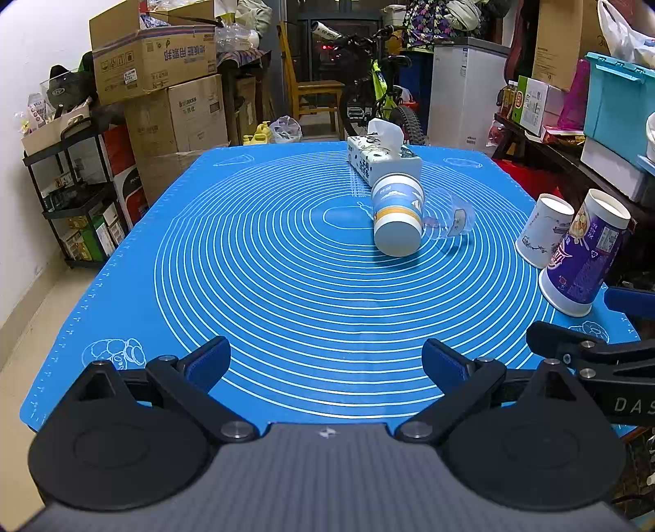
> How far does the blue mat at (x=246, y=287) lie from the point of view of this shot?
roughly 11.6 in
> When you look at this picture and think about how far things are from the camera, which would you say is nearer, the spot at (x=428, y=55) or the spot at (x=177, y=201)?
the spot at (x=177, y=201)
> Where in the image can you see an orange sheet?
no orange sheet in this image
